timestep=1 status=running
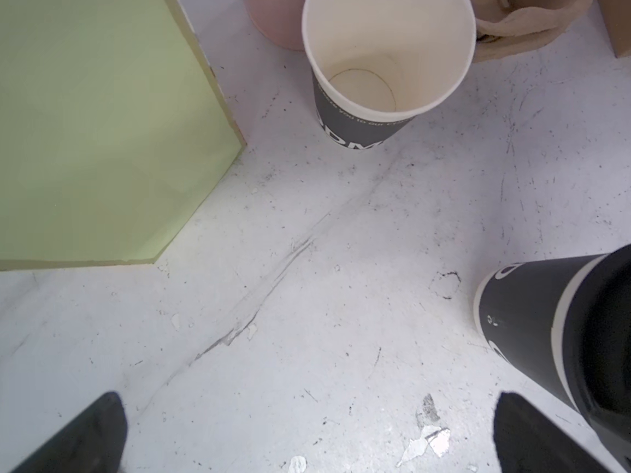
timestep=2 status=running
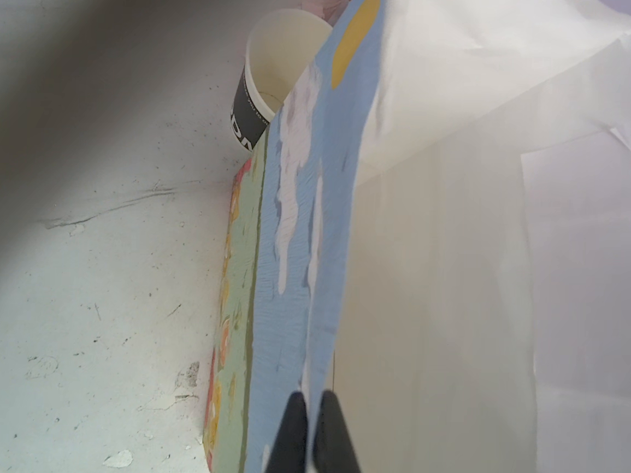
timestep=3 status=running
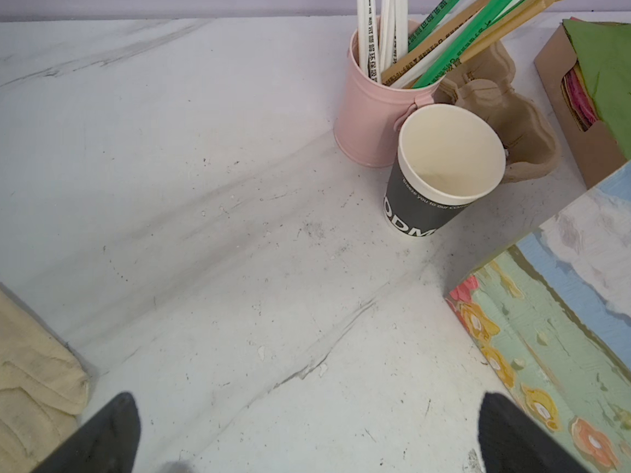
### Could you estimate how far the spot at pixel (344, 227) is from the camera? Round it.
roughly 15 inches

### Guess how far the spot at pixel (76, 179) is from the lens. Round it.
roughly 15 inches

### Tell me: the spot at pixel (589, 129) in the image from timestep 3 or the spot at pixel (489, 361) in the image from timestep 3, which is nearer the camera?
the spot at pixel (489, 361) in the image from timestep 3

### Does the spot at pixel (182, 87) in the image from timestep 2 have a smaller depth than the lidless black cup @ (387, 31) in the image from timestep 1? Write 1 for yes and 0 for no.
0

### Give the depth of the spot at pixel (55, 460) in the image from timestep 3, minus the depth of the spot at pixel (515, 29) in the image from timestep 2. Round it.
-2 inches

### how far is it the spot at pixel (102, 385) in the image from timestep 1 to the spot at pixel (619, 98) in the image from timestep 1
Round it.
roughly 18 inches

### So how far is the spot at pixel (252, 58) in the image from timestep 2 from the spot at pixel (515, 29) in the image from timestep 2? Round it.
roughly 7 inches

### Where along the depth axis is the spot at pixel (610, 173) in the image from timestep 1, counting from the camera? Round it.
roughly 12 inches

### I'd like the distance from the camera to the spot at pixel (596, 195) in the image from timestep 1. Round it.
roughly 12 inches

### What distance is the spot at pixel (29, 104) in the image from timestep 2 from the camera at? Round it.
roughly 11 inches

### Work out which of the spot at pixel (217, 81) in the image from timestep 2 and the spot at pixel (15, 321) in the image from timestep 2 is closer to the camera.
the spot at pixel (15, 321) in the image from timestep 2

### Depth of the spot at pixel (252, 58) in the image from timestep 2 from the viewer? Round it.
roughly 10 inches

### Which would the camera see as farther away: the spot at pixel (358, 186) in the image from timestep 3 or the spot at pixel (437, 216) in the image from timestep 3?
the spot at pixel (358, 186) in the image from timestep 3

